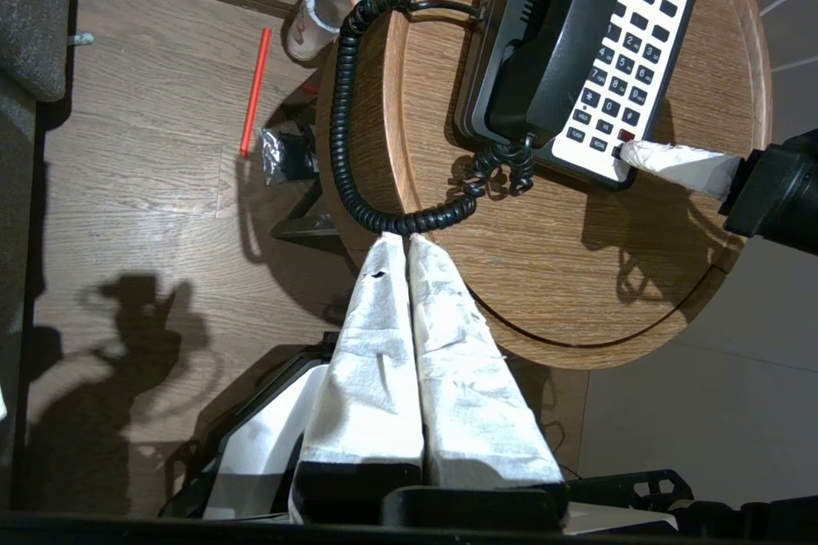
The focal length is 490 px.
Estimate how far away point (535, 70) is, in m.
0.297
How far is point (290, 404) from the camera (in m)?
0.668
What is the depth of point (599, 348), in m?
0.411
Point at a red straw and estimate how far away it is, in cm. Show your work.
Pixel: (256, 89)
Opposite edges: (242, 157), (267, 27)
Apparent span = sqrt((267 - 242)^2 + (157 - 27)^2) = 132 px
True span ≈ 24.4 cm
Distance = focal length * true span / apparent span = 490 * 24.4 / 132 = 90.6 cm
